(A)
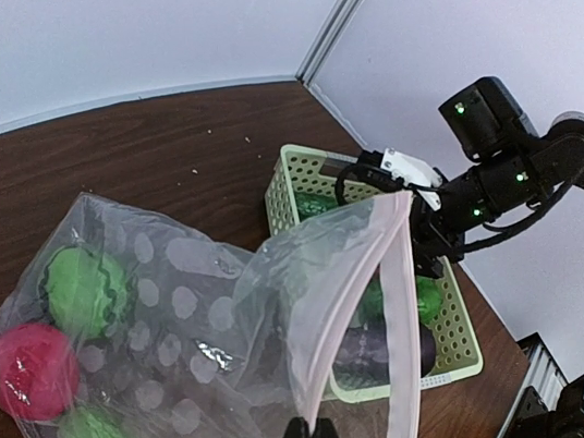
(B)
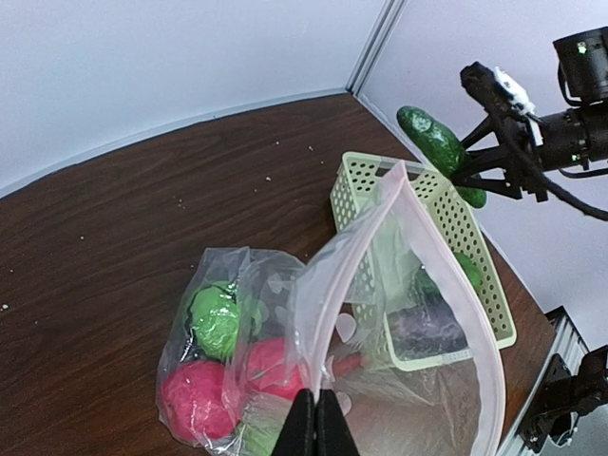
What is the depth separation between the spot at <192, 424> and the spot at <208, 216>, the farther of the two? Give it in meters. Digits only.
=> 0.175
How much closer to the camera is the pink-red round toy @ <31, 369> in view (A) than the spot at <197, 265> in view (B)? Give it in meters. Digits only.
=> 0.171
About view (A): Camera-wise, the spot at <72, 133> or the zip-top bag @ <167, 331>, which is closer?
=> zip-top bag @ <167, 331>
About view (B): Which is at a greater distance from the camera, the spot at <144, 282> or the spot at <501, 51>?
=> spot at <501, 51>
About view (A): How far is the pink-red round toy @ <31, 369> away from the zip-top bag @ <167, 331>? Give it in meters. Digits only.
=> 0.115
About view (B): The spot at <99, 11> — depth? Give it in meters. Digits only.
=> 0.261
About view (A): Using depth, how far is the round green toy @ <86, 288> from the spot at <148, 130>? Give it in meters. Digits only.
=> 0.272
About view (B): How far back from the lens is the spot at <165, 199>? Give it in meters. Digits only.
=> 0.401
